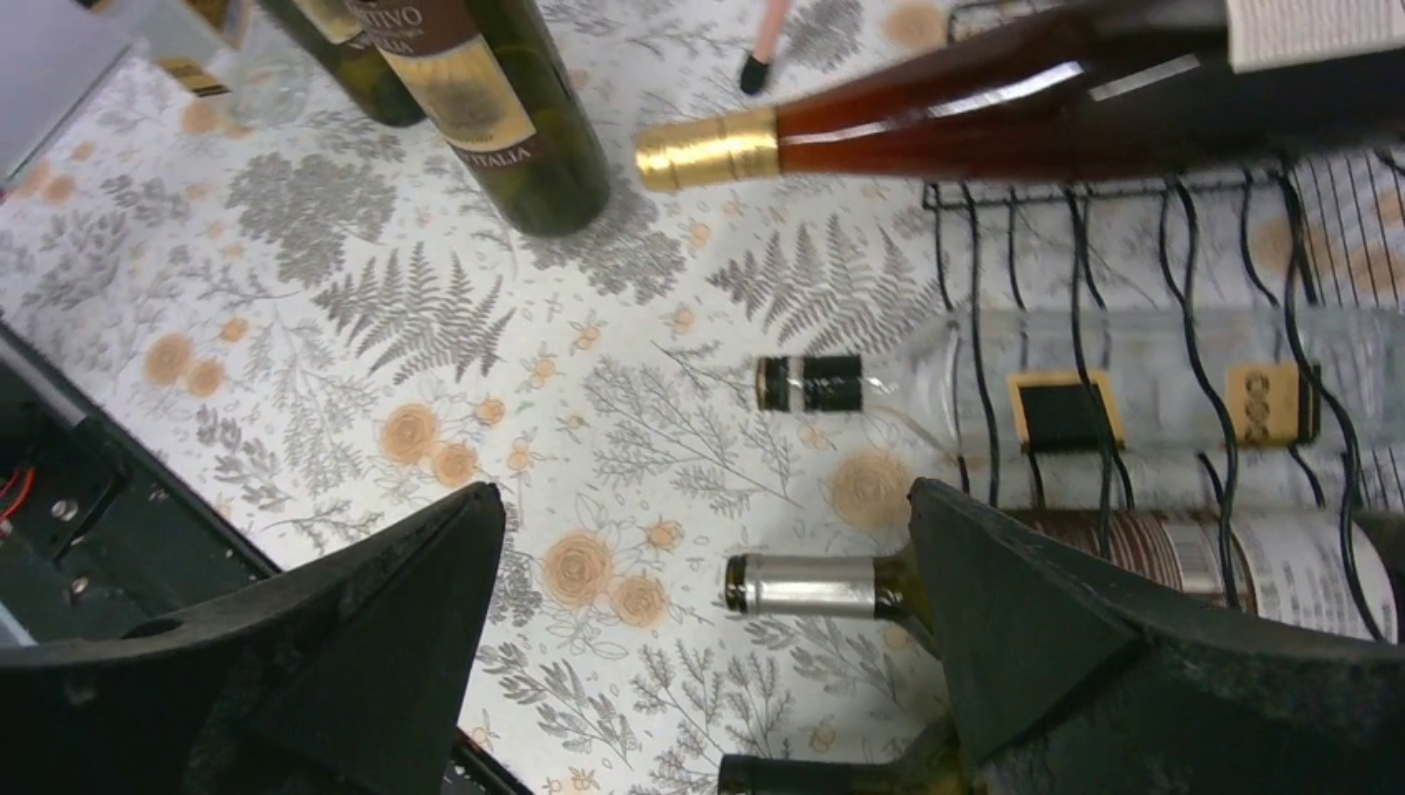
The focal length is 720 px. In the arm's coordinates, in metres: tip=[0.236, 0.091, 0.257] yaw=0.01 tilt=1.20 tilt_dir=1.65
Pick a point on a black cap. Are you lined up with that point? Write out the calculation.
Black cap: at (832, 373)
Spot straight below the gripper: (793, 572)
Error right in the image ≈ 0.023 m
Error up in the image ≈ 0.093 m
Image right, in the arm's axes = (cos(yaw), sin(yaw)) = (cos(0.01), sin(0.01)) = (1.000, 0.010)
Image up, in the arm's axes = (-sin(yaw), cos(yaw)) = (-0.010, 1.000)
Move = error right × image right + error up × image up = 0.023 × (1.000, 0.010) + 0.093 × (-0.010, 1.000) = (0.022, 0.093) m
New position = tip + move = (0.236, 0.091) + (0.022, 0.093) = (0.258, 0.184) m
Length of the move = √(0.022² + 0.093²) = 0.096 m
Lined up (within 0.02 m)? 0.096 ≥ 0.02, so no
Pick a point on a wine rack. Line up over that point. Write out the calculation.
Wine rack: at (1324, 189)
Spot straight below the gripper: (793, 572)
Error right in the image ≈ 0.296 m
Error up in the image ≈ 0.203 m
Image right, in the arm's axes = (cos(yaw), sin(yaw)) = (cos(0.01), sin(0.01)) = (1.000, 0.010)
Image up, in the arm's axes = (-sin(yaw), cos(yaw)) = (-0.010, 1.000)
Move = error right × image right + error up × image up = 0.296 × (1.000, 0.010) + 0.203 × (-0.010, 1.000) = (0.294, 0.206) m
New position = tip + move = (0.236, 0.091) + (0.294, 0.206) = (0.530, 0.297) m
Length of the move = √(0.294² + 0.206²) = 0.359 m
Lined up already (within 0.02 m)? 0.359 ≥ 0.02, so no
